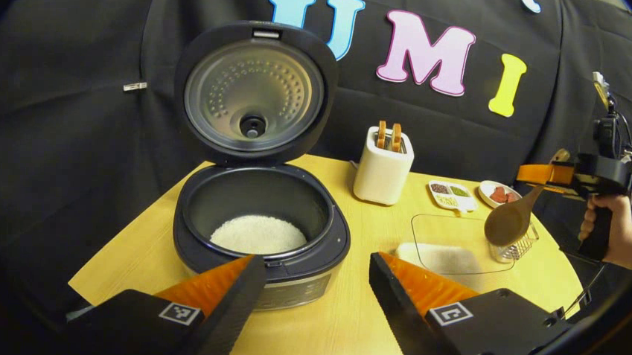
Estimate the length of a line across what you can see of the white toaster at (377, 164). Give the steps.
Actual span ≈ 12.7 cm
Opposite edges: (360, 160), (409, 173)
Span in pixels = √((409 - 360)² + (173 - 160)²) = 51 px
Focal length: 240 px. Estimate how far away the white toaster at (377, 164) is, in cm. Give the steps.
Depth = focal length · actual span / span in pixels = 240 · 12.7 / 51 = 59.8 cm
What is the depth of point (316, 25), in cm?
71.7
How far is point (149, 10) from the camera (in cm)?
59.4
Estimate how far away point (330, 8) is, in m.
0.69
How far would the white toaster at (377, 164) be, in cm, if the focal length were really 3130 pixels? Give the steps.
Depth = focal length · actual span / span in pixels = 3130 · 12.7 / 51 = 779.4 cm
